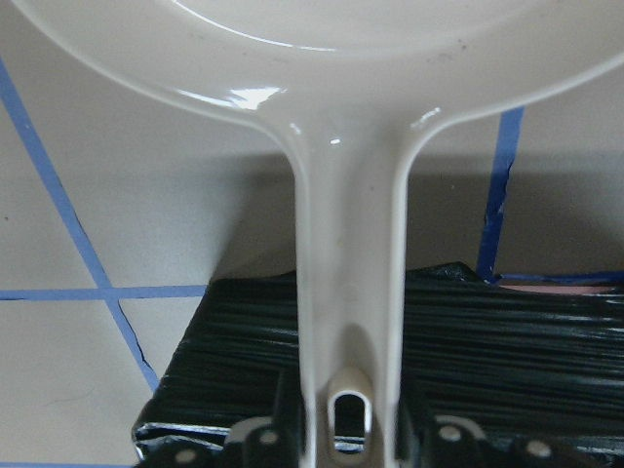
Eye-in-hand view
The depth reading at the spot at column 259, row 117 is one hundred seventy-two millimetres.
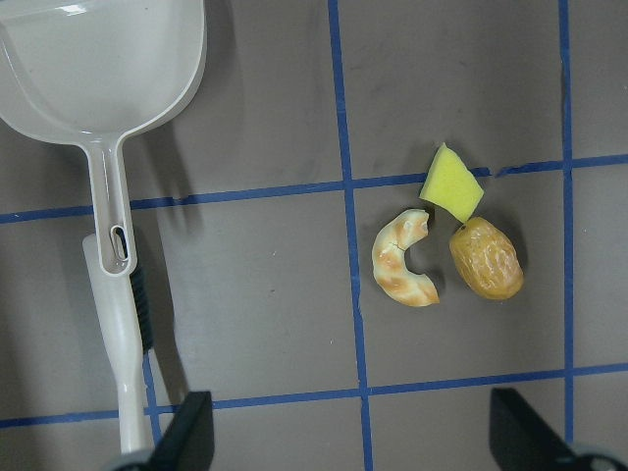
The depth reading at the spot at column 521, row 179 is four hundred ninety-two millimetres.
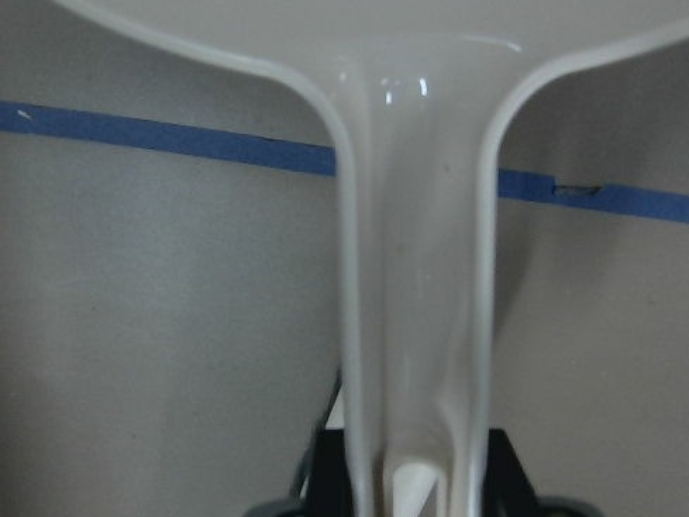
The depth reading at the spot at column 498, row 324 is two hundred thirty-seven millimetres.
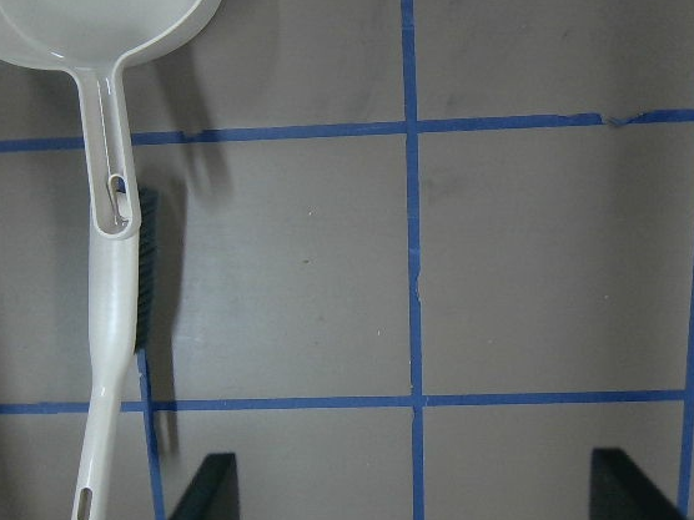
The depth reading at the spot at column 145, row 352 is five hundred twenty-four millimetres.
